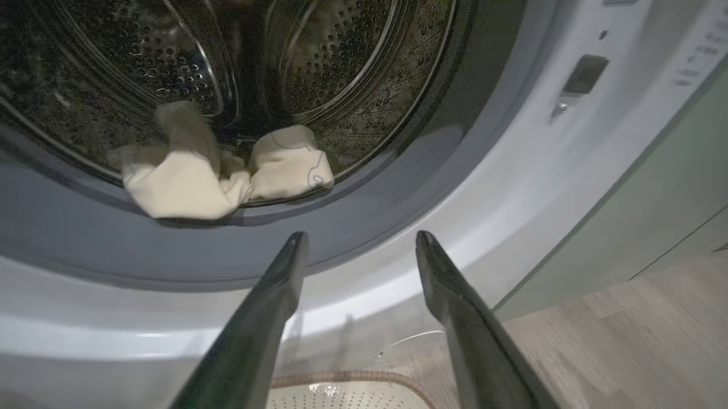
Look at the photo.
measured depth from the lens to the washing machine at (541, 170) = 21 cm.
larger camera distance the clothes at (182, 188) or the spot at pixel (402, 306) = The spot at pixel (402, 306).
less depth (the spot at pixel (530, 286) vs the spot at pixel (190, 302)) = The spot at pixel (190, 302).
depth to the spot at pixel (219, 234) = 24 cm.
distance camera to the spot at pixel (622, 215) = 30 cm.
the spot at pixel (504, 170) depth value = 21 cm.
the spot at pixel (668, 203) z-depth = 33 cm.
